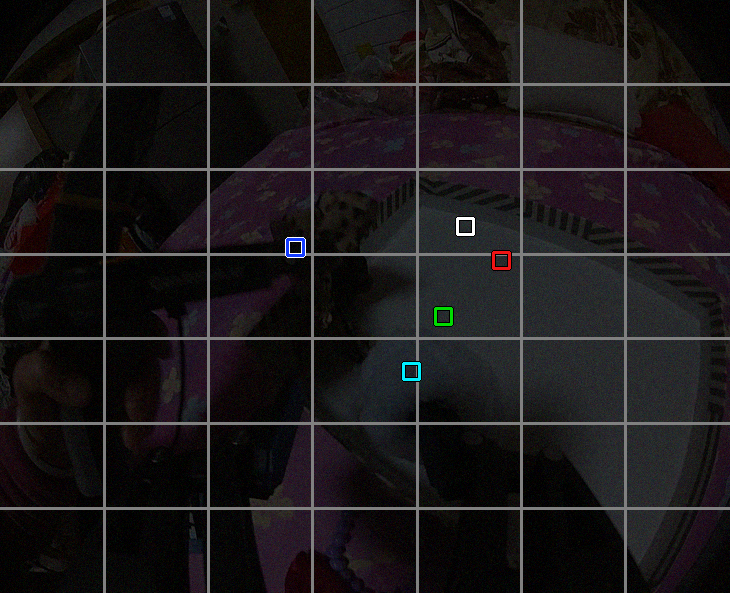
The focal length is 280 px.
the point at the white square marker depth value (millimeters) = 239
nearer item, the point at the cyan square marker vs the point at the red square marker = point at the cyan square marker
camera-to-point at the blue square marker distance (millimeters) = 139
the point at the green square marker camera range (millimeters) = 193
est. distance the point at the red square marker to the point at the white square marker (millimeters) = 56
